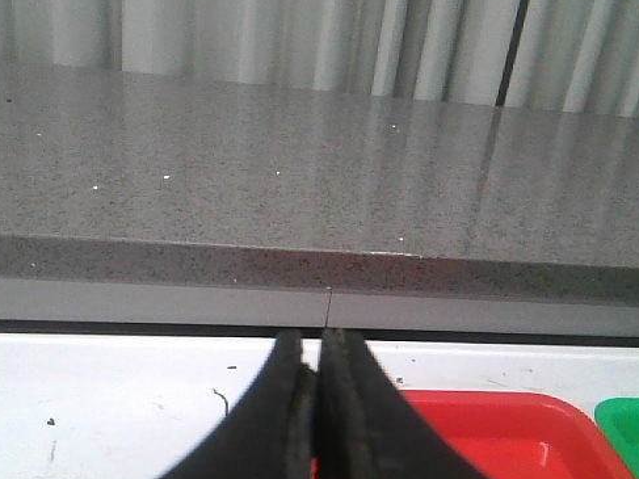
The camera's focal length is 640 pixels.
- Along the viewing direction, how far away is the spot at (333, 166), in inches? Round it.
- 31 inches
- Give me the depth of the spot at (475, 248). [inches] Round it.
- 24 inches
- Need depth of the spot at (118, 293) from the camera. [inches] Round it.
- 23 inches
- Tell me by how much the spot at (267, 345) is farther from the camera than the spot at (298, 477). [inches] Round it.
- 20 inches
- Estimate how far from the lens the spot at (315, 467) is. [inches] Round it.
- 4 inches
- Give the depth of the spot at (122, 293) relative to the camera. [inches] Round it.
- 23 inches
- How far is the spot at (333, 166) from the spot at (122, 293), in inches? Round it.
- 12 inches
- how far is it the spot at (267, 345) to the spot at (118, 293)
[inches] Round it.
- 6 inches
